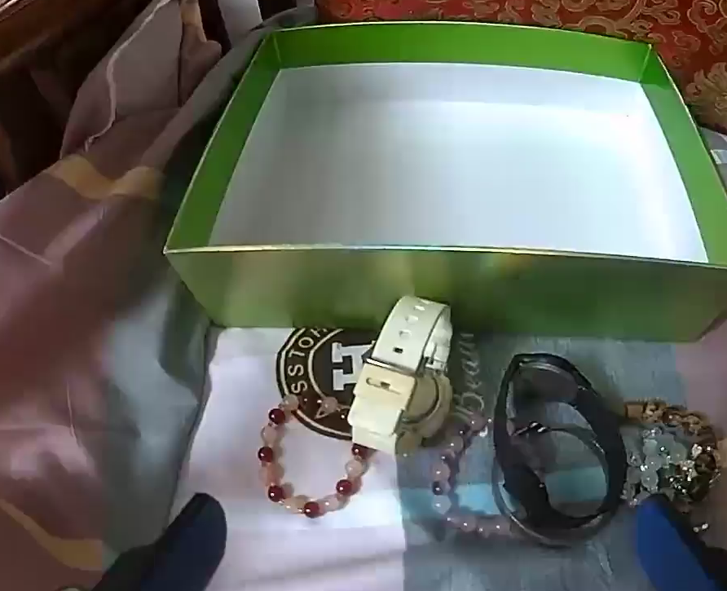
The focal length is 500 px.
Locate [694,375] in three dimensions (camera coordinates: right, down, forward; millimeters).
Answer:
(179, 40, 227)

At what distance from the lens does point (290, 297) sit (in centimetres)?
24.5

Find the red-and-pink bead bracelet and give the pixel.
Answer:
(310, 460)

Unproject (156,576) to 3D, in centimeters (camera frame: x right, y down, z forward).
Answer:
(-4.0, 5.0, 7.6)

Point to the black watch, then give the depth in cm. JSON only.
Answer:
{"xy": [552, 456], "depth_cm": 21.6}

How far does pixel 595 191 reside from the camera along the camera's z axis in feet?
0.986

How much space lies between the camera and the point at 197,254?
0.720 ft

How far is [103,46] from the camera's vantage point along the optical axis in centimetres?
22.5

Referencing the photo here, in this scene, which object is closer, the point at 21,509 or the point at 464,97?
the point at 21,509

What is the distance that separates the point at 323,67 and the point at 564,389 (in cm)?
28.1

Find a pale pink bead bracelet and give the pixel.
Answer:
(455,487)

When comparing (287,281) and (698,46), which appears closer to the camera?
(287,281)

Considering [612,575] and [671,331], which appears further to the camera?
[671,331]

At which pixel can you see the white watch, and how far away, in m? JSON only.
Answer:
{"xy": [403, 384], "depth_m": 0.188}

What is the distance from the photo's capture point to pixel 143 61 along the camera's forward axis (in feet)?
0.776

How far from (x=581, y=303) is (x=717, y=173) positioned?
0.363 feet

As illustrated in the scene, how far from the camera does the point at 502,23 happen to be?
0.301 metres

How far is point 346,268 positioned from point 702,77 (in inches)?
11.75

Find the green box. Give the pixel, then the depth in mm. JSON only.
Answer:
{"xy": [462, 302], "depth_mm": 233}

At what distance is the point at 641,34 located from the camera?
276mm

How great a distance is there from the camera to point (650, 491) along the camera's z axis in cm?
18.4

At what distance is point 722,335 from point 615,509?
0.421ft
